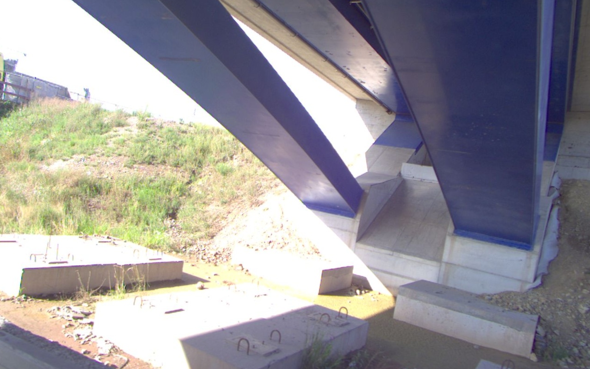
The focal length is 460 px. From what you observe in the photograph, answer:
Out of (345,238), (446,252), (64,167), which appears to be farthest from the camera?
(64,167)

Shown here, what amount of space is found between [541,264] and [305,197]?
284 inches

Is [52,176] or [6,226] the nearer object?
[6,226]

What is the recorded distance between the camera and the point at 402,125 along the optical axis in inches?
855

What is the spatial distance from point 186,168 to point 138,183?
9.27 ft

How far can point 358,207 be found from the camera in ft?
48.7

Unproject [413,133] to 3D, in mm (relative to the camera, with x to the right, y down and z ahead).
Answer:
(5295, -2163, 20794)

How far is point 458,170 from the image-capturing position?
9.76 metres

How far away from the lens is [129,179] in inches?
714

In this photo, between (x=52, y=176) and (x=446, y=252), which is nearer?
(x=446, y=252)

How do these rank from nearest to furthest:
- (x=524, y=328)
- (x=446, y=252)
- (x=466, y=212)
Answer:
(x=524, y=328), (x=466, y=212), (x=446, y=252)

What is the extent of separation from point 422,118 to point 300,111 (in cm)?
342

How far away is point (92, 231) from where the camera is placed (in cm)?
1406

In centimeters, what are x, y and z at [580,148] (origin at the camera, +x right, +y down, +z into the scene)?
(1144, -136, 1867)

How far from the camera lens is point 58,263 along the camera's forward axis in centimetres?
830

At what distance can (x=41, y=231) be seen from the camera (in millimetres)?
12802

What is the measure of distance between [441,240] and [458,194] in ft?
11.8

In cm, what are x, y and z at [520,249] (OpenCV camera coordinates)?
(607, 168, 1234)

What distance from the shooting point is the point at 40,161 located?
2003 centimetres

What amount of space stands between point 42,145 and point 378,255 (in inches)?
666

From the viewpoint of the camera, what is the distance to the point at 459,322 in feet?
33.9

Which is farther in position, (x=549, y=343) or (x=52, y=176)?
(x=52, y=176)

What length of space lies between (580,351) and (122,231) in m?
13.0
